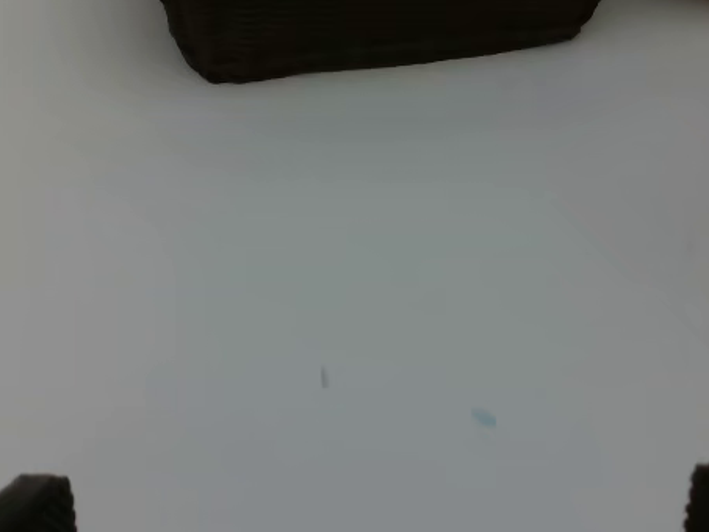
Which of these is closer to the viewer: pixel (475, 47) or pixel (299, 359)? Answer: pixel (299, 359)
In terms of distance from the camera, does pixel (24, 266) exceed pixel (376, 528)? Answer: yes
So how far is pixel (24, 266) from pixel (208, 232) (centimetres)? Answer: 8.8 cm
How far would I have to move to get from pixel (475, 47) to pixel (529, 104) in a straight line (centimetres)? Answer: 4.7 cm
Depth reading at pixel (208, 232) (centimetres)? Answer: 47.2 cm
